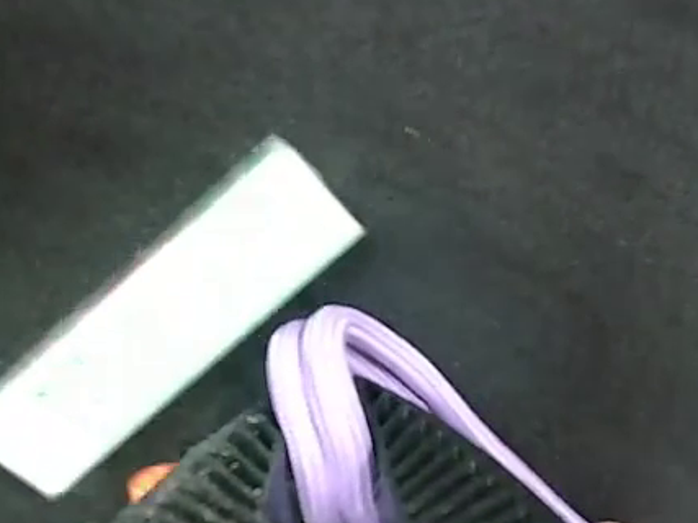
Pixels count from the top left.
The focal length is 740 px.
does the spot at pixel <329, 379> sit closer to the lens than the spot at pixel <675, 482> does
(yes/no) Yes
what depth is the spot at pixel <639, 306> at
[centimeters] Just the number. 13.7
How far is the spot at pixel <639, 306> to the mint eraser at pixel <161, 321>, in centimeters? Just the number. 8.7
